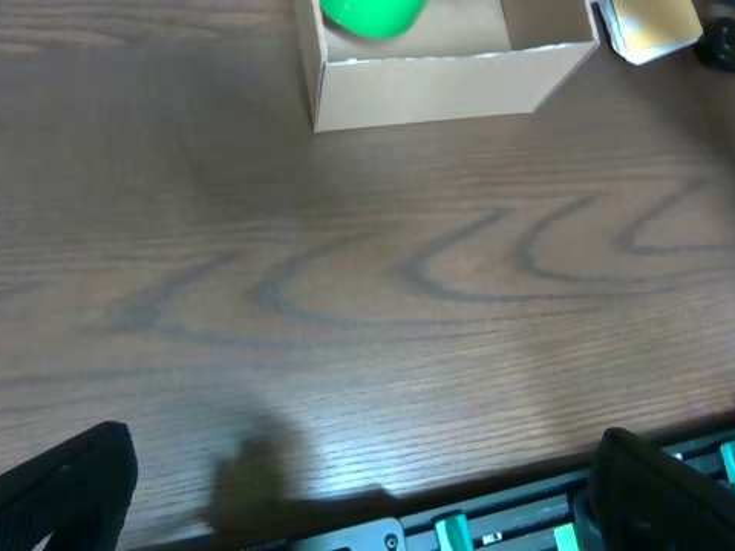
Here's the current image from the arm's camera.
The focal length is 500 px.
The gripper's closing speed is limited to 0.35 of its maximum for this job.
<question>quick q: the table at (325, 306) under 200mm from the cam?</question>
<answer>no</answer>
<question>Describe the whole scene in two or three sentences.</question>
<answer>A brown wood-grain surface fills most of the view, with an open cardboard box holding something bright green at the top. A gold-coloured item and a black object sit near the top right corner. Dark gripper fingers show at the lower left and right, and black and grey equipment with green parts runs along the bottom edge.</answer>
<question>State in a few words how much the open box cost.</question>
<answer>Can't tell from the photo.</answer>
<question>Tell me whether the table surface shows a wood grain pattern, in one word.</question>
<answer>Yes</answer>
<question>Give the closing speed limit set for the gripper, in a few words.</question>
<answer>0.35 of maximum</answer>
